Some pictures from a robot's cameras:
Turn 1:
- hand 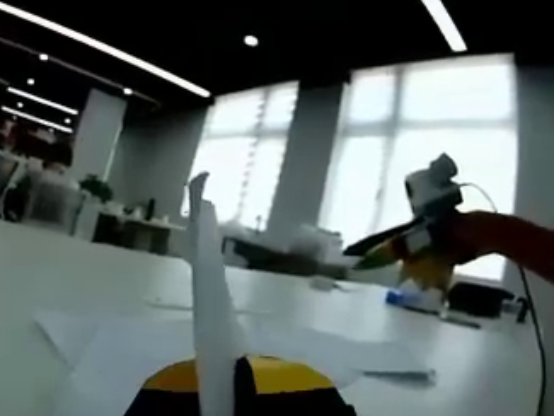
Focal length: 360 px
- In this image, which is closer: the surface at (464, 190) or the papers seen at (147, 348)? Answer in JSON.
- {"estimate": "papers seen at (147, 348)"}
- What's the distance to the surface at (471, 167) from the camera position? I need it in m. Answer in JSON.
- {"estimate_m": 2.50}
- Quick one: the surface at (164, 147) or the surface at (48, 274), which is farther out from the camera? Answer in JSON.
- {"estimate": "surface at (164, 147)"}
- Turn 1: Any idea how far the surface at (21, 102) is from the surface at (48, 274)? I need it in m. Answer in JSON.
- {"estimate_m": 6.53}
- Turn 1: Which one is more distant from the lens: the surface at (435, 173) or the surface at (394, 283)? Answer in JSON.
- {"estimate": "surface at (394, 283)"}
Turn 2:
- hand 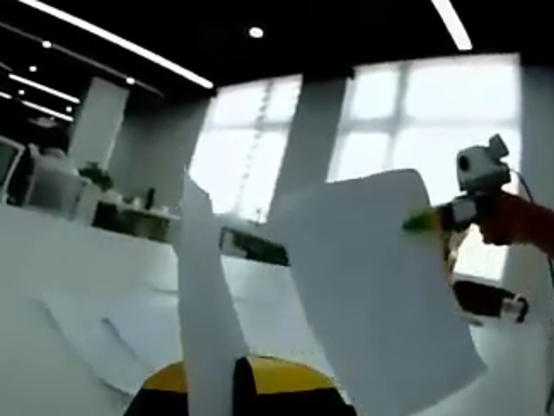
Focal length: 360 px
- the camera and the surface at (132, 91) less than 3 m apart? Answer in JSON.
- {"estimate": false}
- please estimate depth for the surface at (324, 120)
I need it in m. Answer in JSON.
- {"estimate_m": 3.62}
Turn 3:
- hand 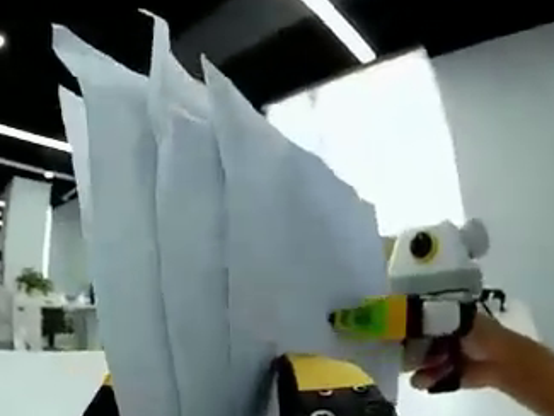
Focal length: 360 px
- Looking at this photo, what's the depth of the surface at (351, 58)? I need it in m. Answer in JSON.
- {"estimate_m": 3.25}
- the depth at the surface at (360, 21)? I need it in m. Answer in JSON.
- {"estimate_m": 2.75}
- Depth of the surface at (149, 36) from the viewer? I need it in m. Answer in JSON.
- {"estimate_m": 2.81}
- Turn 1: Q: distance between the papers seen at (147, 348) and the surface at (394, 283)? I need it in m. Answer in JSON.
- {"estimate_m": 2.65}
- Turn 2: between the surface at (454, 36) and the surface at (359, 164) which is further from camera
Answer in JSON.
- {"estimate": "surface at (359, 164)"}
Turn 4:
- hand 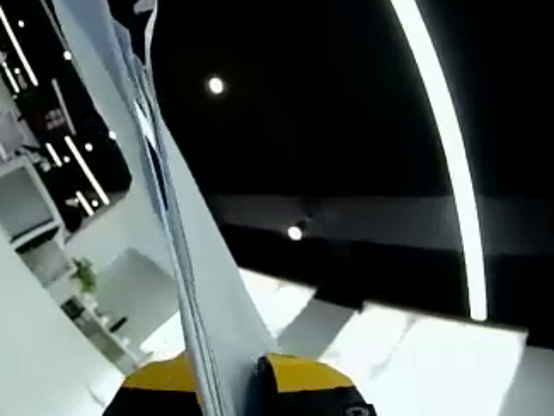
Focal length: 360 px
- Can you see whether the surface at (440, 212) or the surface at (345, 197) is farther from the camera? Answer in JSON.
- {"estimate": "surface at (345, 197)"}
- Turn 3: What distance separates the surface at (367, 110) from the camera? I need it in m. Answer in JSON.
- {"estimate_m": 2.90}
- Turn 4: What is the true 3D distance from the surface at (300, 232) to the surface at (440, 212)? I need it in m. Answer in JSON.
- {"estimate_m": 1.37}
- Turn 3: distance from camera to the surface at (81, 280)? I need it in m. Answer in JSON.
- {"estimate_m": 5.13}
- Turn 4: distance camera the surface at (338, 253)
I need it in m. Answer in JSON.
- {"estimate_m": 3.80}
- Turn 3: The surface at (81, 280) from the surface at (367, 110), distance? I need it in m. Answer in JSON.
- {"estimate_m": 4.95}
